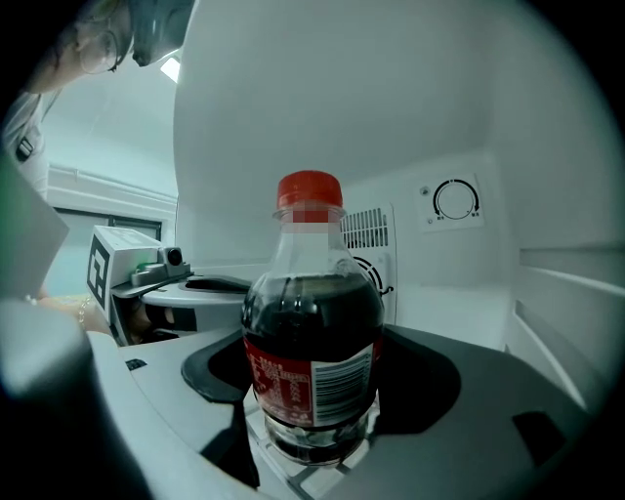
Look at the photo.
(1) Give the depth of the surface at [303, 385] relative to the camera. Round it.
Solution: approx. 6cm
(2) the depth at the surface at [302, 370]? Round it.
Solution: approx. 7cm
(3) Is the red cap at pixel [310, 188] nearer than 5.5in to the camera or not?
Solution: yes
